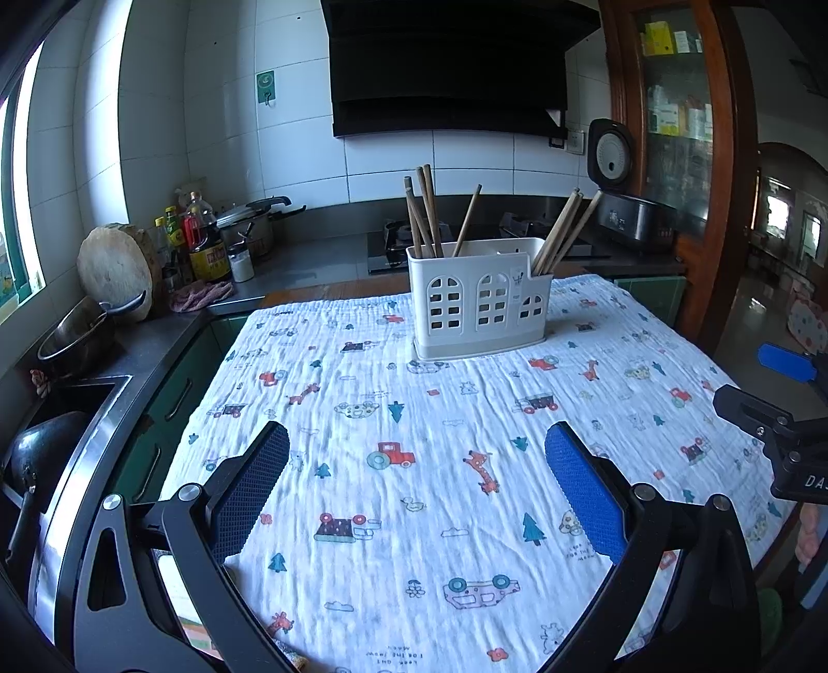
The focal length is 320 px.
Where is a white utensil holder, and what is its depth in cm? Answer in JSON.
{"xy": [478, 302], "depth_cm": 39.4}
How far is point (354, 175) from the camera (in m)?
1.07
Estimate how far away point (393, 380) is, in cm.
39.8
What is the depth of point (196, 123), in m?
0.81
